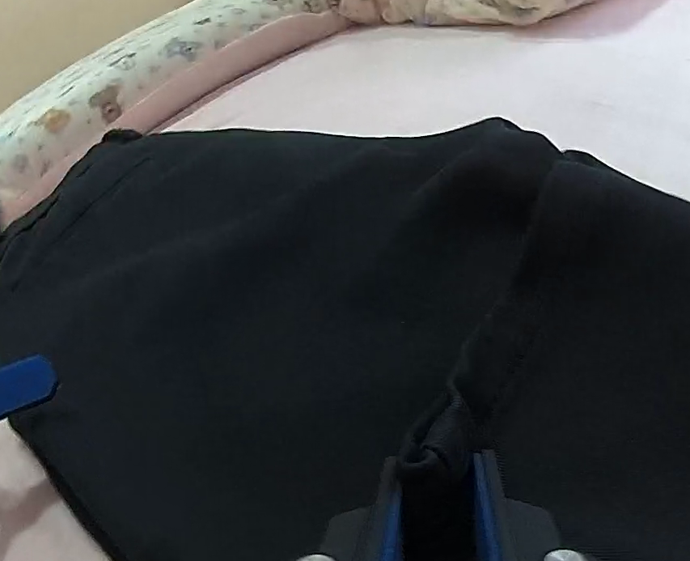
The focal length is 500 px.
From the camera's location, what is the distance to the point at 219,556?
0.416 feet

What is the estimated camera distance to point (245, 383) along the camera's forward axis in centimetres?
17.6

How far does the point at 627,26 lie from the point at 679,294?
0.45 m

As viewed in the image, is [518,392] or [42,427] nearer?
[518,392]

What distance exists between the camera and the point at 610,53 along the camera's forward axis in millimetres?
361

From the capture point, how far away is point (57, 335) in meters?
0.23

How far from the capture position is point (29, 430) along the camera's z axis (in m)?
0.19

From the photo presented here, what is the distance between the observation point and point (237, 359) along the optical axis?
18.5cm

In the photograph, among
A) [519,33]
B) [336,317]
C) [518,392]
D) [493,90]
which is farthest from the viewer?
[519,33]

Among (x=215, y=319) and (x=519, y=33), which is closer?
(x=215, y=319)

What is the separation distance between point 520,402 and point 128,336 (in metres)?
0.17

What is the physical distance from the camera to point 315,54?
58.0 centimetres

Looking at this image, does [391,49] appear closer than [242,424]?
No

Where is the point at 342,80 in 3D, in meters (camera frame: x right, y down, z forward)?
(-0.008, -0.183, 0.438)

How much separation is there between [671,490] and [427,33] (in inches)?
22.21

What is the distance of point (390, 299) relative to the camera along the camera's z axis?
7.25 inches

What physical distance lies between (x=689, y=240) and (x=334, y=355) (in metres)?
0.13

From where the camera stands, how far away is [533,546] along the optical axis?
7.6 cm

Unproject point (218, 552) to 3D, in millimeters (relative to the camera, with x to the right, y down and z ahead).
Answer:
(-40, 76, 128)

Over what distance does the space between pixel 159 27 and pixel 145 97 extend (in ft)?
0.39

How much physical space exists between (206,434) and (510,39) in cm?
45.8

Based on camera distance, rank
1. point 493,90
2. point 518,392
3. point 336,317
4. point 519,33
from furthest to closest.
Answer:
point 519,33 > point 493,90 > point 336,317 > point 518,392

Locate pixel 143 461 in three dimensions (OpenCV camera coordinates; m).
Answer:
(-0.074, 0.060, 0.161)
